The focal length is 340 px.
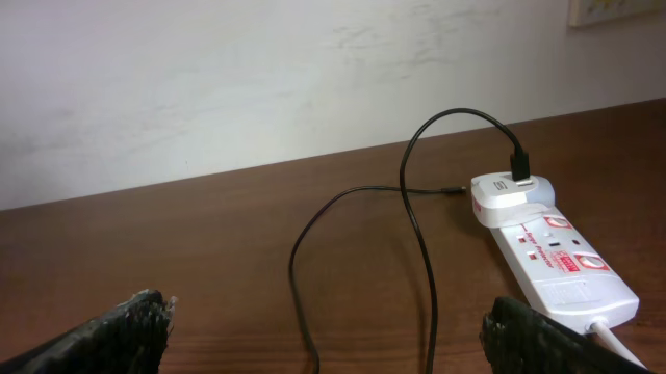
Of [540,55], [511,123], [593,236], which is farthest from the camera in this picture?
[511,123]

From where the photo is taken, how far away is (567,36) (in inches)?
20.12

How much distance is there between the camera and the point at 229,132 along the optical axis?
624mm

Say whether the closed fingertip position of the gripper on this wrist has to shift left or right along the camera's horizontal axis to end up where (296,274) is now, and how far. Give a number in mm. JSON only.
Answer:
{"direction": "left", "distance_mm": 37}

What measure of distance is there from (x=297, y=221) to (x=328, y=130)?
217mm

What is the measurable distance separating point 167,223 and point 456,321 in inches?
17.53

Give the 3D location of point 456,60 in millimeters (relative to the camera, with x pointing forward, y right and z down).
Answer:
(539, 203, -202)

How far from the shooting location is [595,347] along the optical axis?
6.4 cm

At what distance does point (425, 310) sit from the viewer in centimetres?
29.3

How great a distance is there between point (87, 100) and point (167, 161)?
17.1 cm

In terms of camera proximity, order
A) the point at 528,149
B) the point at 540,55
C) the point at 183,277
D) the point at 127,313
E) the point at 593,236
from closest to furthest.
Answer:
1. the point at 127,313
2. the point at 593,236
3. the point at 183,277
4. the point at 528,149
5. the point at 540,55

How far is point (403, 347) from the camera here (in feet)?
0.876

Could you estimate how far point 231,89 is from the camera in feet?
1.917

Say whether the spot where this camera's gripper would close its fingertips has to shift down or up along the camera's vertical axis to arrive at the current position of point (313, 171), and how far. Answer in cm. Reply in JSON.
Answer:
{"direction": "up", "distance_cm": 5.9}

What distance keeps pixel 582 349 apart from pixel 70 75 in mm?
766

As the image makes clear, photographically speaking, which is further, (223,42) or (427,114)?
(427,114)

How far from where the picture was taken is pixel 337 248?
391mm

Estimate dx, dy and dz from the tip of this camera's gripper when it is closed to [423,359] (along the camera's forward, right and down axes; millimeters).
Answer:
(160, 71, 97)

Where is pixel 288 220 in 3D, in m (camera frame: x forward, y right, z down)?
(0.465, -0.056, 0.047)

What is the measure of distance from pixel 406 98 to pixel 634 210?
342 millimetres

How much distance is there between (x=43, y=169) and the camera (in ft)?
2.263

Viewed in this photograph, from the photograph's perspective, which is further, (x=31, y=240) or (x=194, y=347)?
(x=31, y=240)

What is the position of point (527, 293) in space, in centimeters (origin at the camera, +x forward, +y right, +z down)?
(27.1, 16.0, 8.7)

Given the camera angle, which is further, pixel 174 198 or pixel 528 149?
pixel 174 198

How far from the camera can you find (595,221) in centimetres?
34.0

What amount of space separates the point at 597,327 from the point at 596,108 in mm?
479

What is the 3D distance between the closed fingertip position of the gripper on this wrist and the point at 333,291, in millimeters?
249
